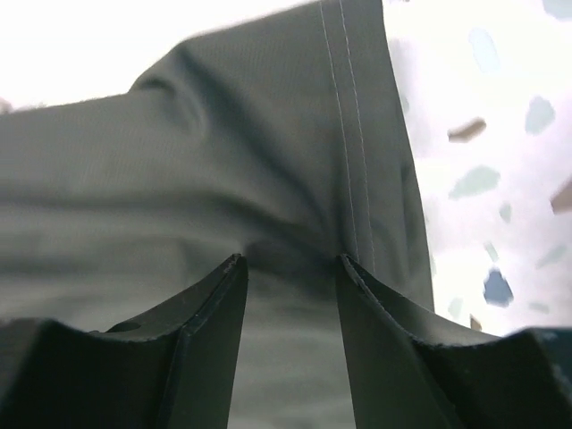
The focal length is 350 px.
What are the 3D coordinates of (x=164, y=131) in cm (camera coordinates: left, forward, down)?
(5.0, 13.5, -3.4)

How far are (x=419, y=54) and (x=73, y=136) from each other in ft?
0.446

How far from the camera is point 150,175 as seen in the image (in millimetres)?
141

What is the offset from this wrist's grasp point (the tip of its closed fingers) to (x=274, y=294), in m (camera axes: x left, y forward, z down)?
(0.007, 0.016, 0.017)

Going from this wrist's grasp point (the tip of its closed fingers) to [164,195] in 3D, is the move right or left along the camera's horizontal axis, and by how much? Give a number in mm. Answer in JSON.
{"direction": "left", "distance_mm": 51}

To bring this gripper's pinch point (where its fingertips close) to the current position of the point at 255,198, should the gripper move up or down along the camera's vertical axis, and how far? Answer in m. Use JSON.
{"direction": "up", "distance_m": 0.027}

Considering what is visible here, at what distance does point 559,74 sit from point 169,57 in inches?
5.55

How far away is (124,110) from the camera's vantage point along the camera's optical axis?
134 millimetres

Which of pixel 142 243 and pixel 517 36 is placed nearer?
pixel 517 36

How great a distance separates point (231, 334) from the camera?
4.68 inches

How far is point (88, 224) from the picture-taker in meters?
0.150

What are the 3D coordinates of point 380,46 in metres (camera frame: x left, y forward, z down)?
(-0.031, 0.123, -0.061)

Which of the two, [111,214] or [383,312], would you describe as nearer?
[383,312]

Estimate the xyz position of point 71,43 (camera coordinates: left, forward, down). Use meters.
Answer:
(0.083, 0.130, -0.066)

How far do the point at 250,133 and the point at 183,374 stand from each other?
0.092 metres

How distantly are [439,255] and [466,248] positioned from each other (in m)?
0.012

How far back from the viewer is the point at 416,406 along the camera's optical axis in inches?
2.41

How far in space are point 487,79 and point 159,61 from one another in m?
0.121

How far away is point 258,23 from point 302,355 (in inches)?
6.01

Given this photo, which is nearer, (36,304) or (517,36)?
(517,36)

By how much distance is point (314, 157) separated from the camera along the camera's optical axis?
0.454ft

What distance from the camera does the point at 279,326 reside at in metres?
0.173

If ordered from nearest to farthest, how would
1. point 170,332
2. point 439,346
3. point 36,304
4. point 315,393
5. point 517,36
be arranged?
point 439,346, point 170,332, point 517,36, point 36,304, point 315,393

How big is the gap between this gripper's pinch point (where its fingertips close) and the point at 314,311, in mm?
35

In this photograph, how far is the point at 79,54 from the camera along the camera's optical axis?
0.131 meters

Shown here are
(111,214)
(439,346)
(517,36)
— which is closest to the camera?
(439,346)

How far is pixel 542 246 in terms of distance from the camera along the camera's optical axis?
15.4cm
